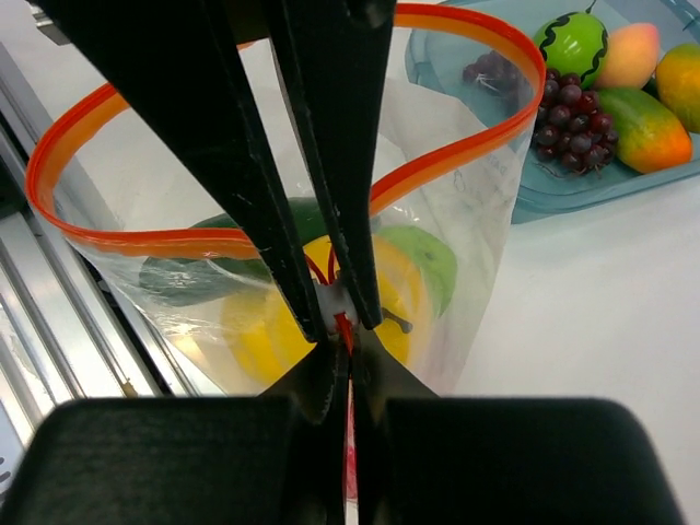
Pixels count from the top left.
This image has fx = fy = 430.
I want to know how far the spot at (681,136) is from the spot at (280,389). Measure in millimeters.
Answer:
526 millimeters.
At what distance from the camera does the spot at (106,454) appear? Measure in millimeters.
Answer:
32 millimeters.
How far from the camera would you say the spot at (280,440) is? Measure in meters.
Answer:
0.035 meters.
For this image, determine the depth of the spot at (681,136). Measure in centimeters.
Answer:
43.8 centimeters.
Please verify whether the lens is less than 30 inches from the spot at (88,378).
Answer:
Yes.
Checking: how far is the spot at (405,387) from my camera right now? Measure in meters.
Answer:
0.083 meters.
